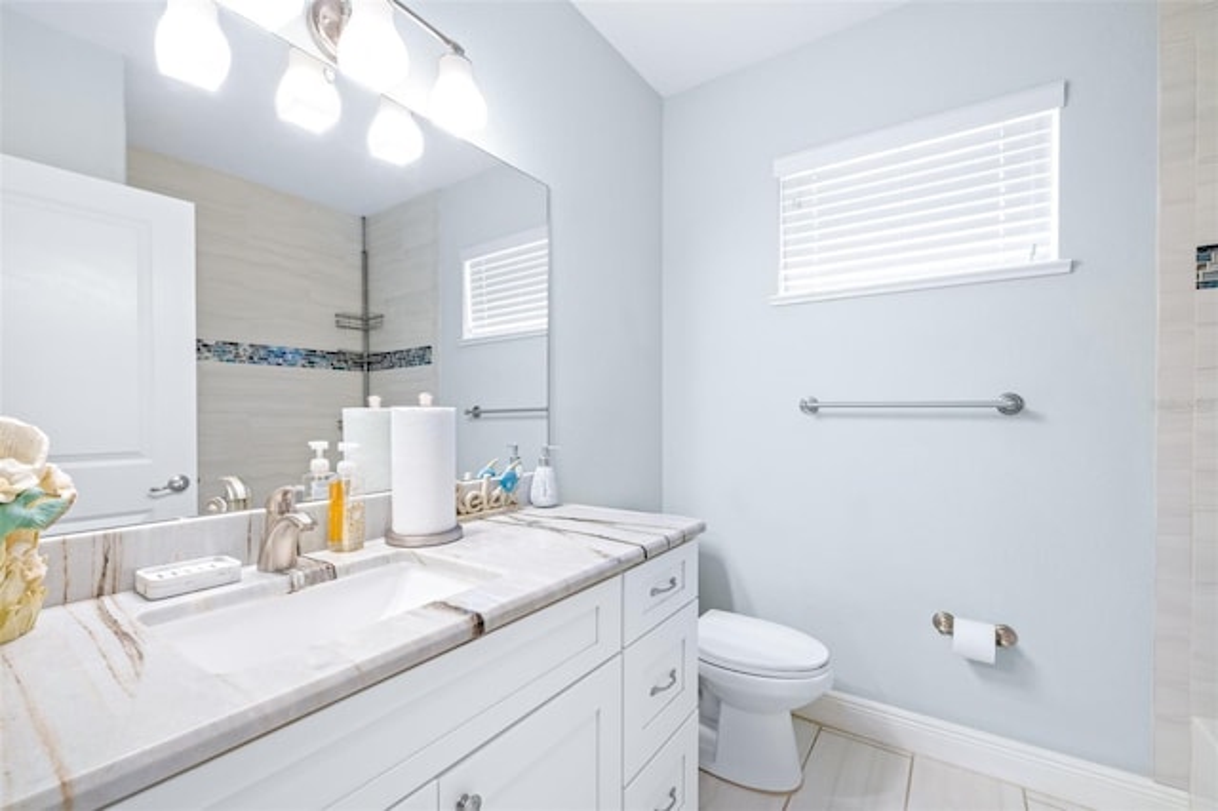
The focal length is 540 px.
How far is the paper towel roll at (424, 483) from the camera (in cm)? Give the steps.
Endpoints: (421, 406), (421, 544)
Real size ≈ 30.8 cm
Apparent size = 544 − 406 = 138 px
Depth = focal length × real size / apparent size = 540 × 30.8 / 138 = 120.5 cm
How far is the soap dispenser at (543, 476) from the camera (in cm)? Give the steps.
Endpoints: (544, 445), (547, 507)
Real size ≈ 19.5 cm
Apparent size = √((547 − 544)² + (507 − 445)²) = 62 px
Depth = focal length × real size / apparent size = 540 × 19.5 / 62 = 169.8 cm
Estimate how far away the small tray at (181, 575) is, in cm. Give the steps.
Endpoints: (134, 588), (242, 565)
Real size ≈ 18.1 cm
Apparent size = √((242 − 134)² + (588 − 565)²) = 110 px
Depth = focal length × real size / apparent size = 540 × 18.1 / 110 = 88.9 cm
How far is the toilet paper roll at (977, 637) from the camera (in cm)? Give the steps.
Endpoints: (974, 619), (974, 661)
Real size ≈ 12.8 cm
Apparent size = 661 − 619 = 42 px
Depth = focal length × real size / apparent size = 540 × 12.8 / 42 = 164.6 cm
